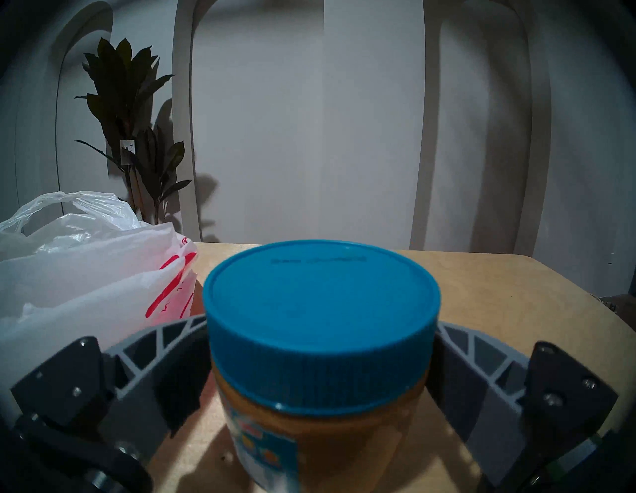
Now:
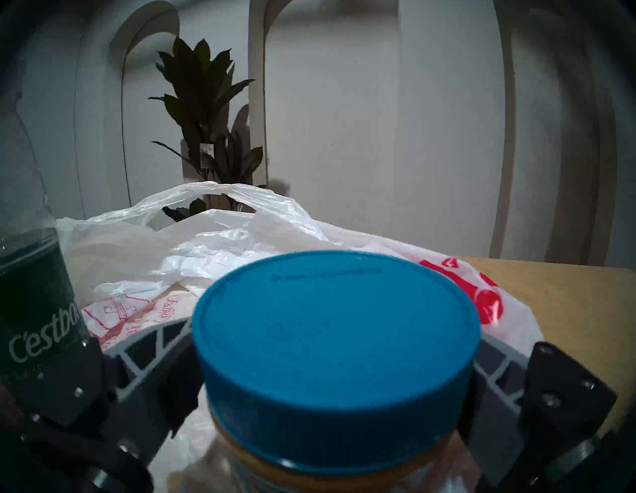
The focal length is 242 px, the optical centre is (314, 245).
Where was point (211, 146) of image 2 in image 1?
[132, 142]
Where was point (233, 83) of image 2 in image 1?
[156, 78]
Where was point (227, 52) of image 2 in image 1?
[147, 49]
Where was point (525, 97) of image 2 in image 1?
[450, 92]
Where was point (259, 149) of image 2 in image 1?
[181, 144]
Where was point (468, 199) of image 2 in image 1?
[387, 194]
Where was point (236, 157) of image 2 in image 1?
[159, 152]
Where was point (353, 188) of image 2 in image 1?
[281, 184]
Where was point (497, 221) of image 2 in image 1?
[419, 214]
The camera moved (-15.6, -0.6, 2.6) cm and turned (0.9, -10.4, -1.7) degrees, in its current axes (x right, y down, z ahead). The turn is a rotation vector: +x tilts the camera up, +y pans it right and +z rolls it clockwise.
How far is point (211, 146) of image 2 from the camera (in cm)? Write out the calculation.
In image 1: (132, 142)
Lens distortion: too large to triangulate
Depth ≈ 122.5 cm
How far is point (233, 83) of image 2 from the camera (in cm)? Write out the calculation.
In image 1: (156, 78)
Lens distortion: too large to triangulate
Depth ≈ 124.6 cm
